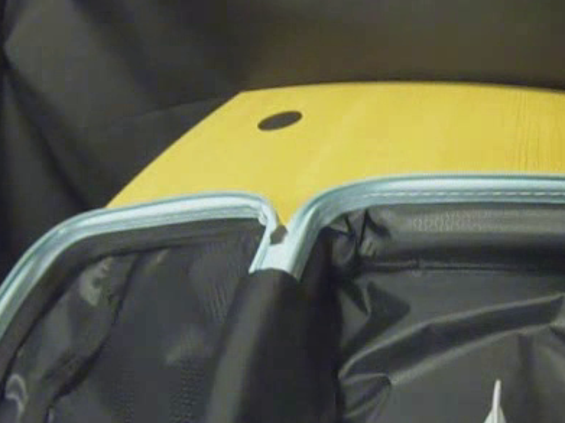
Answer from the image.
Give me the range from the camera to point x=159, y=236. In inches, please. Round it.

about 13 inches

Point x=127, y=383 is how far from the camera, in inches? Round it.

about 10 inches

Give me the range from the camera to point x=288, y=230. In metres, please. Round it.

about 0.25 metres

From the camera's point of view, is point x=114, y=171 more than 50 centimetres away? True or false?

true

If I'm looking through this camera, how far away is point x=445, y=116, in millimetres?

about 490 millimetres

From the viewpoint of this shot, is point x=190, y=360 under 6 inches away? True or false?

false

